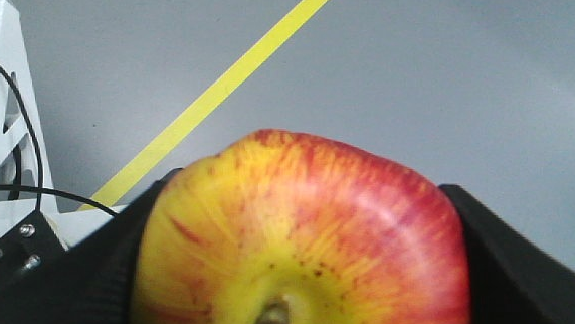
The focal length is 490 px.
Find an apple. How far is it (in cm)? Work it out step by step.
Position in the image: (294, 241)
Endpoints: (141, 240), (462, 240)
Apparent size = 462 - 141 = 321 px
True size ~ 6.3 cm
Distance from the camera = focal length * true size / apparent size = 490 * 6.3 / 321 = 9.6 cm
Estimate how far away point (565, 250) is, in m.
1.06
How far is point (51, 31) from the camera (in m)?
1.42
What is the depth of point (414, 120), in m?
1.21
